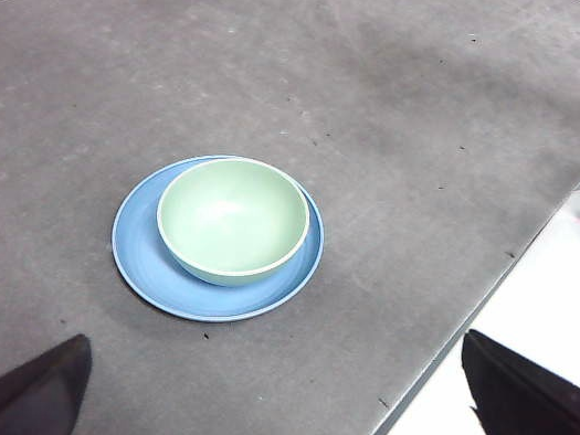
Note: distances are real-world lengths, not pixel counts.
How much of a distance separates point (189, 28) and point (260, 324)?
1.640ft

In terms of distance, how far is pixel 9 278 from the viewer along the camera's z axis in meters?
0.46

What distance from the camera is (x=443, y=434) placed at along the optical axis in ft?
1.32

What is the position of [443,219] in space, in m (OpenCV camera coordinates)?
(0.167, 0.002, 0.550)

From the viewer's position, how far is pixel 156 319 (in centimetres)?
44.3

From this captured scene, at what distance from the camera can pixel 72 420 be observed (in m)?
0.11

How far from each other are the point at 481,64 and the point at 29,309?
67.4 centimetres

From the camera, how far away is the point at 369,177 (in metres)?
0.58

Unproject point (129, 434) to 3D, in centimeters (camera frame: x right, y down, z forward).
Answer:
(-12.2, 16.6, 37.9)

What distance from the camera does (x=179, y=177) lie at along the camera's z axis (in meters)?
0.49

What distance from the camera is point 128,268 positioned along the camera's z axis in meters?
0.46

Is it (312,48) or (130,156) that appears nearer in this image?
(130,156)

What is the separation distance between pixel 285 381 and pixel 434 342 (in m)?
0.14

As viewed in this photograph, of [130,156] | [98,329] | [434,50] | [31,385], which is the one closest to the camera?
[31,385]

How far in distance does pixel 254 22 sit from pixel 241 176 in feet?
1.20

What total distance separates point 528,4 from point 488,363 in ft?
3.13

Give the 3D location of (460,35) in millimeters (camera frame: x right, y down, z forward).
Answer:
(267, -285, 802)

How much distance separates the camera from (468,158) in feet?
2.03

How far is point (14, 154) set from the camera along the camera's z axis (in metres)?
0.56

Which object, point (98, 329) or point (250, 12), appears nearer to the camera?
point (98, 329)

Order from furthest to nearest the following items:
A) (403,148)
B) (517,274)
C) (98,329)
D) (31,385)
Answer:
1. (403,148)
2. (517,274)
3. (98,329)
4. (31,385)

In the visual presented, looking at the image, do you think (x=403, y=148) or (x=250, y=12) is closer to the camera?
(x=403, y=148)

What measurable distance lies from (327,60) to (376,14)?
163mm
